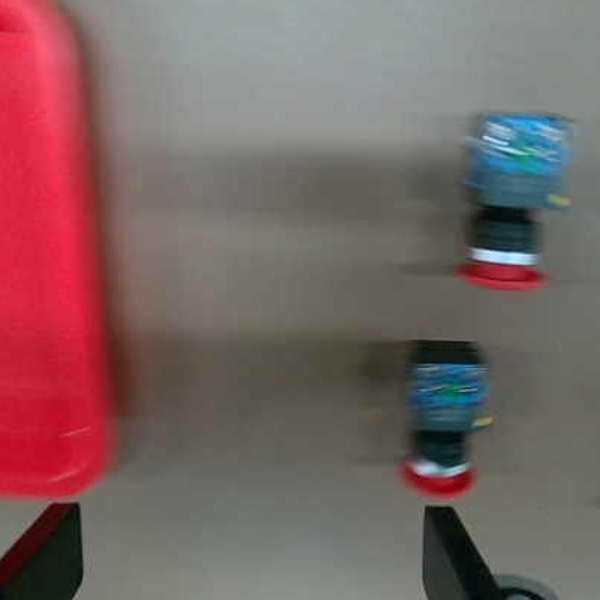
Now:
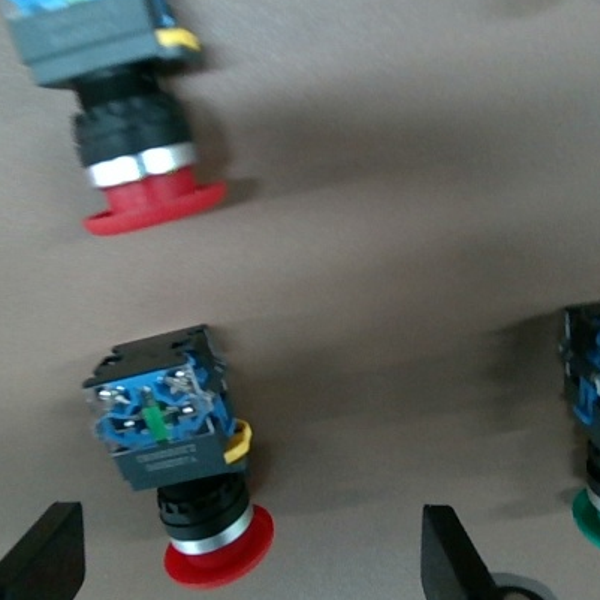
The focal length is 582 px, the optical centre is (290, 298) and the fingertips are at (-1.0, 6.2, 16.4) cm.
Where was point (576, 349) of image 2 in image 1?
out of view
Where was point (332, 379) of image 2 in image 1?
[534, 394]
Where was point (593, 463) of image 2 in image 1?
out of view
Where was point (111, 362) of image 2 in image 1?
[427, 350]
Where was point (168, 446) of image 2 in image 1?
[448, 408]
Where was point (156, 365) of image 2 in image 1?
[465, 361]
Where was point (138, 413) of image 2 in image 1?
[441, 385]
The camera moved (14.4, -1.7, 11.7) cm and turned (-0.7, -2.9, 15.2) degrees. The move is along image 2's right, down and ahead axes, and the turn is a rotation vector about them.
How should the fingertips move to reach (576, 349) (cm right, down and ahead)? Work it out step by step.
Same point in image 1: out of view, so can't triangulate
Depth by eye ≈ 18.4 cm
Right of the camera = (x - centre x) * depth / focal length = (576 - 290) * 18.4 / 582 = 9.0 cm
Down from the camera = (y - centre y) * depth / focal length = (349 - 298) * 18.4 / 582 = 1.6 cm
From the fingertips = (right, down, depth) - fingertips = (9.0, 1.6, 18.4) - (-1.0, 6.2, 16.4) = (10.0, -4.6, 2.0) cm
Between the fingers? no
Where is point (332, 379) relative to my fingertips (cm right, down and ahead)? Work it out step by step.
Same point in image 1: (534, 394)
Lens distortion: small
Without the rotation = (534, 394) rotated by (0.7, 2.9, -15.2) degrees = (585, 316)
Disparity in x = 585 - 332 = 253 px
Pixels from centre = 585 - 290 = 295 px
Depth = (focal length * move right - pixels from centre * move ahead) / disparity = (582 * 14.4 - 295 * 11.7) / 253 = (8380.8 - 3451.5) / 253 = 4929.3 / 253 = 19.5 cm
Right of the camera = (x - centre x) * depth / focal length = (332 - 290) * 19.5 / 582 = 1.4 cm
Down from the camera = (y - centre y) * depth / focal length = (379 - 298) * 19.5 / 582 = 2.7 cm
From the fingertips = (right, down, depth) - fingertips = (1.4, 2.7, 19.5) - (-1.0, 6.2, 16.4) = (2.4, -3.5, 3.1) cm
Between the fingers? no
